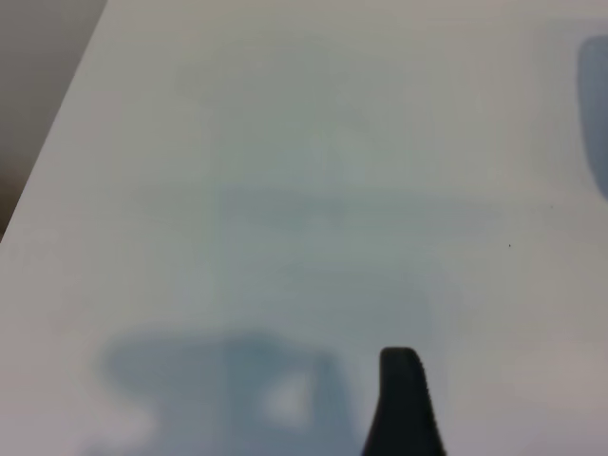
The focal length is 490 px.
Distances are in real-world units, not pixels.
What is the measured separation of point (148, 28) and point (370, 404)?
10.44 inches

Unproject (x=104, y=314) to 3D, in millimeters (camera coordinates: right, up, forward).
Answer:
(-94, -45, 225)

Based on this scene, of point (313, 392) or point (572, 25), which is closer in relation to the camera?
point (313, 392)

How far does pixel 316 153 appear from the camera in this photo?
27.1cm

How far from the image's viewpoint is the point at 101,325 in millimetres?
223

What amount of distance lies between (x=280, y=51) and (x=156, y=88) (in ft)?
0.263

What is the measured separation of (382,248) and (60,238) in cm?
15.9

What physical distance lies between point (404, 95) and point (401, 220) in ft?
0.283

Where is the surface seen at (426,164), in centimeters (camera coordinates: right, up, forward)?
(6.3, 2.8, 26.8)

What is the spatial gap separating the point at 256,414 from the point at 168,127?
0.163 m

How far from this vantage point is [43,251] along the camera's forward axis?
241 mm

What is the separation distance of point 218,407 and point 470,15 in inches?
11.20

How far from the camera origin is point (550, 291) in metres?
0.232

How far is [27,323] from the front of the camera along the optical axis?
22.3 cm

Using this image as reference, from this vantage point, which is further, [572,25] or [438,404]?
[572,25]

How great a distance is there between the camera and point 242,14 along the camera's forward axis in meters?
0.328

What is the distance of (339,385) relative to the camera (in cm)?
21.0

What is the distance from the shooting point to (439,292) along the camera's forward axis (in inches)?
9.10

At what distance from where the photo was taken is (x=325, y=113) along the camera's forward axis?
28.6 centimetres

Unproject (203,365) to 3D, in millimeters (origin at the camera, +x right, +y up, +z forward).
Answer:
(-46, -65, 214)
